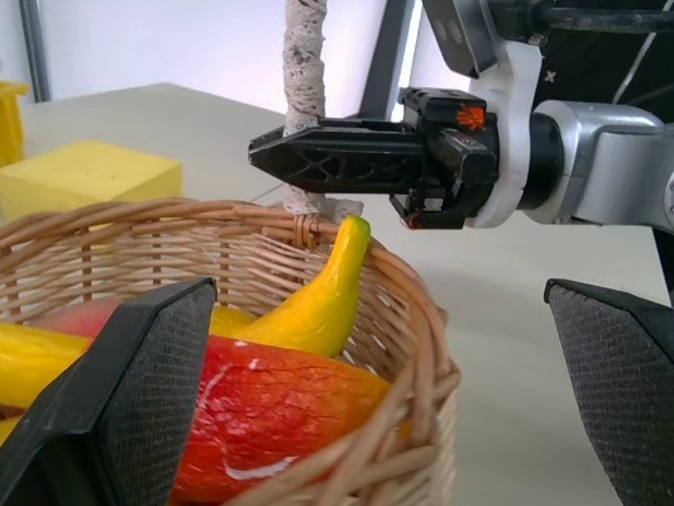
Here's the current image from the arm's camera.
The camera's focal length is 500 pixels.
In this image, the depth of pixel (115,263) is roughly 249 millimetres.
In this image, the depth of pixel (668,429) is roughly 66 millimetres.
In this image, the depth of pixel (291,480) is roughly 105 millimetres.
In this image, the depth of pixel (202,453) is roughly 144 millimetres.
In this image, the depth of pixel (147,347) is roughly 70 millimetres.
